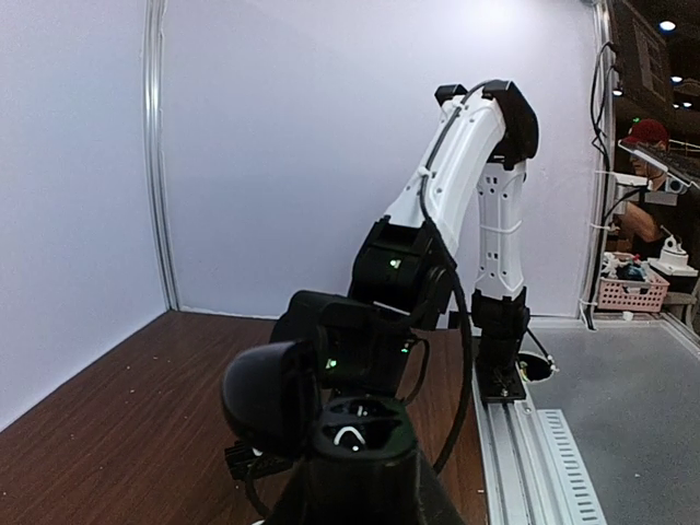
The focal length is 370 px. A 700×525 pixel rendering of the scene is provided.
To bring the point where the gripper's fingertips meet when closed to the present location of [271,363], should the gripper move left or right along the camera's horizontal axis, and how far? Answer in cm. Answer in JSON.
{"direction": "left", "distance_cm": 1.9}

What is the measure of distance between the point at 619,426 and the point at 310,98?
2.660ft

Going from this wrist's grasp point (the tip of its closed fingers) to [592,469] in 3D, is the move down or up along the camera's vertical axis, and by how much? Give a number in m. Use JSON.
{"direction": "down", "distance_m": 0.183}

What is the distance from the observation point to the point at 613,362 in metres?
0.55

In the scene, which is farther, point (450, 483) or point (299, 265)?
point (299, 265)

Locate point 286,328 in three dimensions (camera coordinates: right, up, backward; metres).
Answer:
(-0.053, -0.040, -0.261)

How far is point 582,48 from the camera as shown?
1.875 feet

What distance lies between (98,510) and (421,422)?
426 millimetres

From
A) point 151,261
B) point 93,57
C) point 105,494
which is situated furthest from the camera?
point 151,261

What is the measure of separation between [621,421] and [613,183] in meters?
0.47

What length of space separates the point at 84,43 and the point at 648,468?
1.20 m

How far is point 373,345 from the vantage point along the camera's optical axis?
275mm

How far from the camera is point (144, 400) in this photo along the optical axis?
1.616 feet

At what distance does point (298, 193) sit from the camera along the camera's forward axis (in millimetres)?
774

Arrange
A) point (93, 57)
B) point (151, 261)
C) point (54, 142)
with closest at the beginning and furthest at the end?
point (54, 142) < point (93, 57) < point (151, 261)

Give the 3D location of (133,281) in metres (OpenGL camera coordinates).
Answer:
(-0.535, -0.019, -0.762)

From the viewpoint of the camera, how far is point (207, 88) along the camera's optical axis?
740 millimetres

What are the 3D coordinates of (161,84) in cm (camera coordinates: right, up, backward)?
(-50.2, 47.7, -75.6)

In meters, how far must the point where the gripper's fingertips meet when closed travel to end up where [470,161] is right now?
0.30

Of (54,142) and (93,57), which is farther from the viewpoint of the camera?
(93,57)

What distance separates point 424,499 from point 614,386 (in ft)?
1.99

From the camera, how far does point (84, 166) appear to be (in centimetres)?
59.2

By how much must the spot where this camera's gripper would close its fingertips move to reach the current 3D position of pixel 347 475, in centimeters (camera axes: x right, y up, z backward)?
(-0.3, 2.0, 3.9)

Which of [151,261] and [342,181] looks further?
[151,261]

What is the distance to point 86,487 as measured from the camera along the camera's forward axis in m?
0.31

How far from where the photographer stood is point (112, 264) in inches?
27.20

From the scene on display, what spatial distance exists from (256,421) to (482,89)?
389 millimetres
